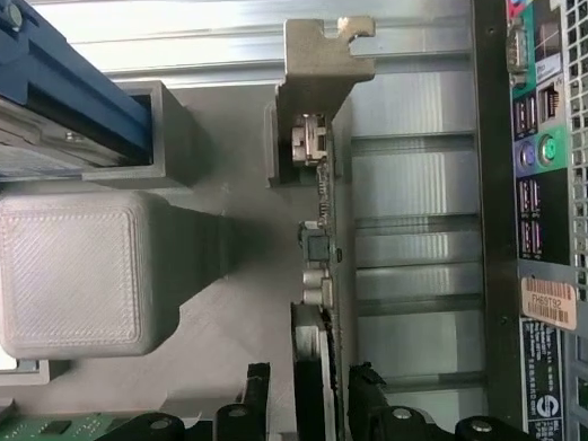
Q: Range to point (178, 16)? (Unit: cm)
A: approx. 22 centimetres
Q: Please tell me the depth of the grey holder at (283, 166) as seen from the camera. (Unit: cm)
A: approx. 19 centimetres
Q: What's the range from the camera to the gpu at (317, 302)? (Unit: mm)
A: approx. 144 millimetres
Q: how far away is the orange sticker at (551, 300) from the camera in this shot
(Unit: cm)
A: approx. 18 centimetres
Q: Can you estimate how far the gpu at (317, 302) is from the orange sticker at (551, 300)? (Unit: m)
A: approx. 0.10 metres
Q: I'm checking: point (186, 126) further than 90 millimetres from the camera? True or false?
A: true
